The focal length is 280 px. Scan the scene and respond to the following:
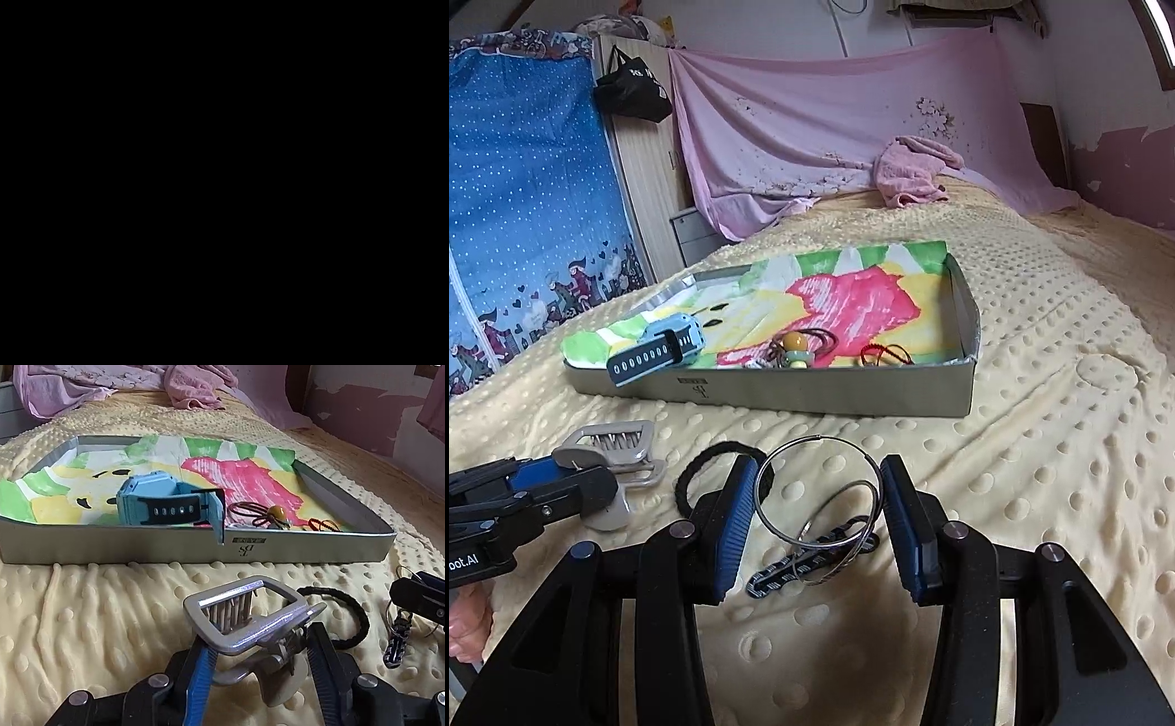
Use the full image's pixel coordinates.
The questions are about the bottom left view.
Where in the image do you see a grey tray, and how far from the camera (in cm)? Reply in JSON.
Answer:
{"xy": [195, 549], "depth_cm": 18.0}

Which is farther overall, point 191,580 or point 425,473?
point 425,473

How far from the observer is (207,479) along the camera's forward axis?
34.2 centimetres

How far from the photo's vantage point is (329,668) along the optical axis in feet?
0.25

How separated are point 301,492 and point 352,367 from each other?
4.816 feet

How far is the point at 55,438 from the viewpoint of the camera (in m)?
0.36

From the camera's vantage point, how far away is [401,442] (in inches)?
40.42

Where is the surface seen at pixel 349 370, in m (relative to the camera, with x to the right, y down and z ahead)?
(0.708, -1.073, 1.283)

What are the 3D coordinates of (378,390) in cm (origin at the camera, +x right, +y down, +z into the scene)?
(77.6, -83.3, 110.8)

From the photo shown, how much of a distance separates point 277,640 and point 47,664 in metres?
0.11

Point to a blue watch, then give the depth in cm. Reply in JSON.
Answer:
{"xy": [167, 505], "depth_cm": 17.7}

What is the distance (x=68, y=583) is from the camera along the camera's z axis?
149mm

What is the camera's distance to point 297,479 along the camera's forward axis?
398mm

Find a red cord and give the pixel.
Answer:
[322, 524]

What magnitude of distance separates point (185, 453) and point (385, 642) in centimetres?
33.5

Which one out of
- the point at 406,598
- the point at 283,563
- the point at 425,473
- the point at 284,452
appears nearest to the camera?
the point at 406,598

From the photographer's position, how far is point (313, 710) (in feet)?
0.37

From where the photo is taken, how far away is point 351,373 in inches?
49.80

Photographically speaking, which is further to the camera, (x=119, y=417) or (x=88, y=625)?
(x=119, y=417)

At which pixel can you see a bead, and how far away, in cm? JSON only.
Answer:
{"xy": [279, 512], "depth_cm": 24.0}

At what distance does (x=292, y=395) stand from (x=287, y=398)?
4.5 centimetres
